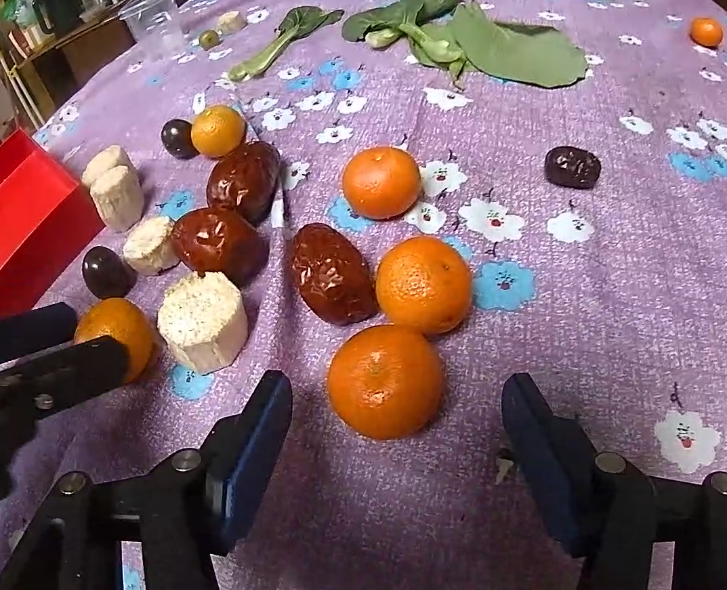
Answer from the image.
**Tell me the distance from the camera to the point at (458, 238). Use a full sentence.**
In camera coordinates, the point at (458, 238) has a depth of 16.6 centimetres.

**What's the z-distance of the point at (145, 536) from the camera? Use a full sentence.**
The z-distance from the camera to the point at (145, 536) is 5.4 centimetres.

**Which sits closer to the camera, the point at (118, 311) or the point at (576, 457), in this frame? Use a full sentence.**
From the camera's viewpoint, the closer of the point at (118, 311) and the point at (576, 457) is the point at (576, 457).

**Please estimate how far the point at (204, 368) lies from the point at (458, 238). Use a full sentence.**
The segment joining the point at (204, 368) and the point at (458, 238) has a length of 11.3 centimetres.

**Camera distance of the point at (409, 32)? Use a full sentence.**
Looking through the camera, the point at (409, 32) is about 27.5 centimetres away.

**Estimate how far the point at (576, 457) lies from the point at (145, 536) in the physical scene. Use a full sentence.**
The actual distance between the point at (145, 536) and the point at (576, 457) is close to 8.2 centimetres.

